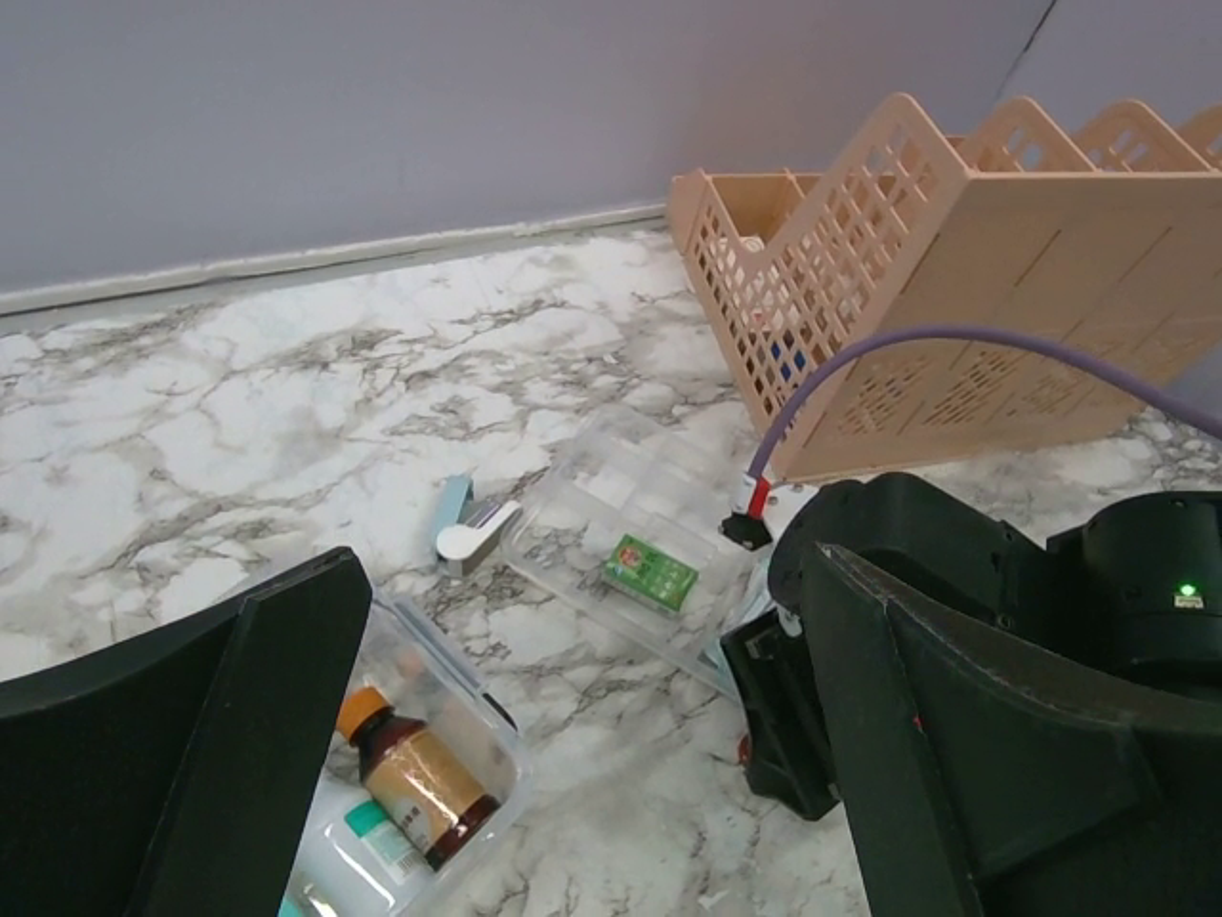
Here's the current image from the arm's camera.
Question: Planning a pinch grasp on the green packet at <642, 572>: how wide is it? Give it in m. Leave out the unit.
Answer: 0.037

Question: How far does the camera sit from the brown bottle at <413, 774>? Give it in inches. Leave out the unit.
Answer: 14.9

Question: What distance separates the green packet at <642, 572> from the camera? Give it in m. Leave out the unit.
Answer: 0.492

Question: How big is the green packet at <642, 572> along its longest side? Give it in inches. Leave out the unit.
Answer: 2.2

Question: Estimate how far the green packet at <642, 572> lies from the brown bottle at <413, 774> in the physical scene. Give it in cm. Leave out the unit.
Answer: 18.7

